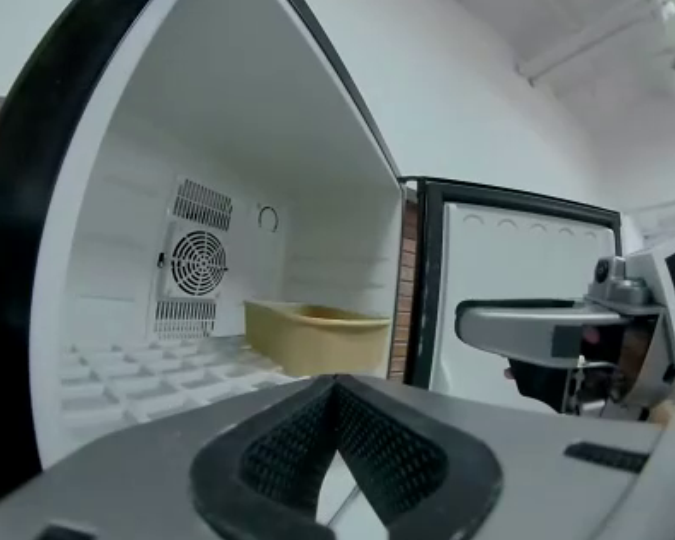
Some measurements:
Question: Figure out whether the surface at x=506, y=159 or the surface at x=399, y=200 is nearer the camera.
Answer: the surface at x=399, y=200

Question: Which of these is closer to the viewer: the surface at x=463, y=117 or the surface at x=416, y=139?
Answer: the surface at x=416, y=139

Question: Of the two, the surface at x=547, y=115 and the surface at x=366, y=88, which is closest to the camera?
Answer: the surface at x=366, y=88

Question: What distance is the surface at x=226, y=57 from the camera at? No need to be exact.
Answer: approximately 0.14 m

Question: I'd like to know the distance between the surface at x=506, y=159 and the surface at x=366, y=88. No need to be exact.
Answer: approximately 0.92 m

